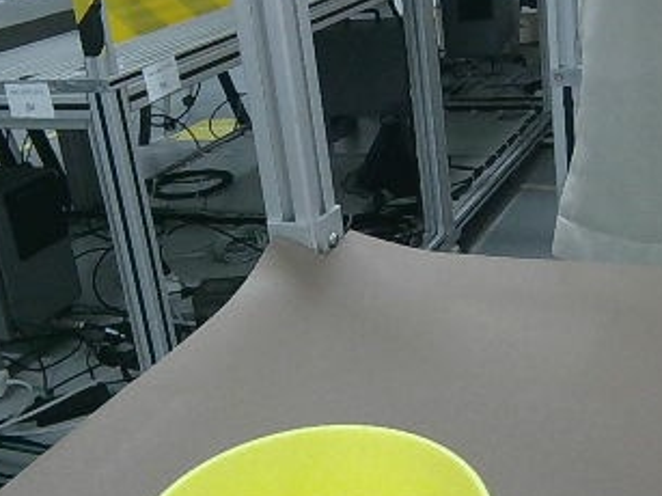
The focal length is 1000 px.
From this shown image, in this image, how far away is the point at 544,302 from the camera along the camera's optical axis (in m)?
0.505

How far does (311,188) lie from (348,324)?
94 millimetres

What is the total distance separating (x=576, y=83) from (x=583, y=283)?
2.113 ft

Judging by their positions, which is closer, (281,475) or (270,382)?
(281,475)

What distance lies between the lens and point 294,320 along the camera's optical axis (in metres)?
0.519

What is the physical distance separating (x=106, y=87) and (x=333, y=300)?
37.26 inches

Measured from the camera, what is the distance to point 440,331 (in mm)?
493

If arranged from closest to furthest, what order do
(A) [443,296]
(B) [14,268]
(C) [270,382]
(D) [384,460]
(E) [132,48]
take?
(D) [384,460], (C) [270,382], (A) [443,296], (E) [132,48], (B) [14,268]

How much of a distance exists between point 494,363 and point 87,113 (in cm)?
108.1

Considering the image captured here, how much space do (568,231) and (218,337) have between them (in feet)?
2.377

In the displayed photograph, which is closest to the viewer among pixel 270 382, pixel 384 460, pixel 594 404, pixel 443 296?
pixel 384 460

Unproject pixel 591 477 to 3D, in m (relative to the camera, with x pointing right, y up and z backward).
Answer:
(0.096, -0.085, -0.368)

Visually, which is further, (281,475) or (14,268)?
(14,268)

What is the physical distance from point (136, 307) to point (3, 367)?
76.6 cm

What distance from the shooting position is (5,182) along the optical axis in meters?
2.078

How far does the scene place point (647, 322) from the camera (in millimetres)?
472

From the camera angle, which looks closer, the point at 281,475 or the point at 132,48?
the point at 281,475

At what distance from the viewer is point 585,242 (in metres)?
1.146

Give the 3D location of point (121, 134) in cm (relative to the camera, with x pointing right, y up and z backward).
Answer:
(-29.4, 16.0, -142.2)

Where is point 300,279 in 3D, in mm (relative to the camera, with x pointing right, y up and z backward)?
(-17, -17, -556)

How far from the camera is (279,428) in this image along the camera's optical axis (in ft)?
1.416

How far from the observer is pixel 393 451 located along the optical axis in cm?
24.7

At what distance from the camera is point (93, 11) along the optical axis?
1380 millimetres
